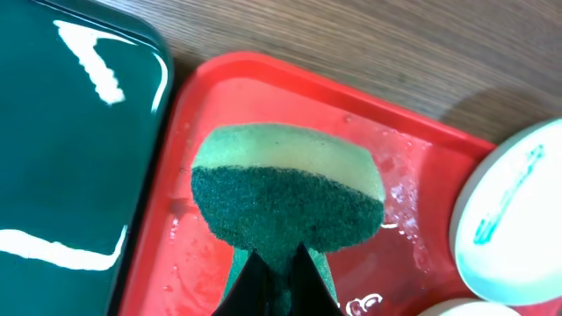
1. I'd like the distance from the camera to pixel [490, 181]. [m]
0.240 metres
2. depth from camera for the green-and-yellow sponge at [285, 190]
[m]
0.078 metres
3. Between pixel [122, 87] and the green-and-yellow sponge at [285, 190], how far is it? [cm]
15.7 centimetres
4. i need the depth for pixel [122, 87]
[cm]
18.3 centimetres
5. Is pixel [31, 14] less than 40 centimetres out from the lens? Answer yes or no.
yes
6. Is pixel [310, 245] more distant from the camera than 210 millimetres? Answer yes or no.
no
